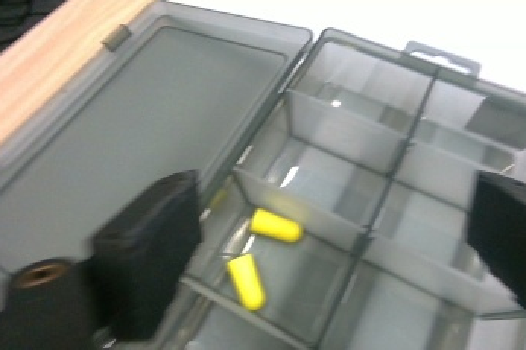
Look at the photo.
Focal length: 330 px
depth of the small yellow cylinder at <242, 265>:
155 mm
max dimension of the small yellow cylinder at <242, 265>:
25 mm
width of the small yellow cylinder at <242, 265> in scene:
11 mm
